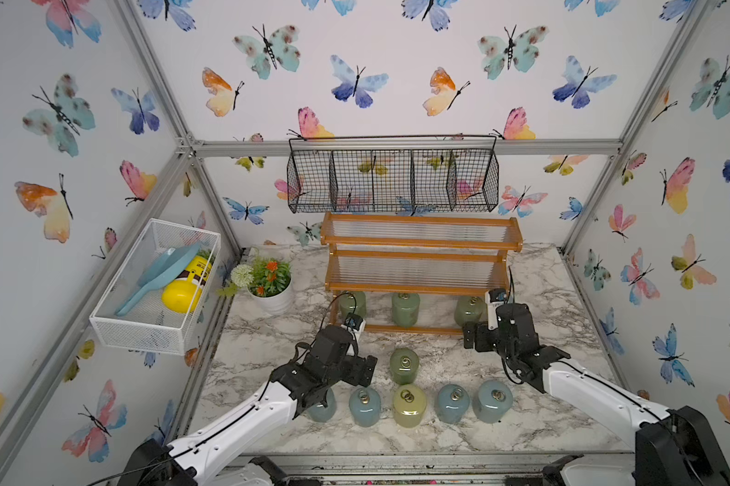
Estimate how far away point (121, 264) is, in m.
0.660
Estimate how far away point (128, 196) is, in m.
0.781
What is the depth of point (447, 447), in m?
0.825
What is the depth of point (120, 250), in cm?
68.7
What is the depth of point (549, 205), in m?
1.128
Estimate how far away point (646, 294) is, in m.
0.898
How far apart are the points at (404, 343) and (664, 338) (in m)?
0.640
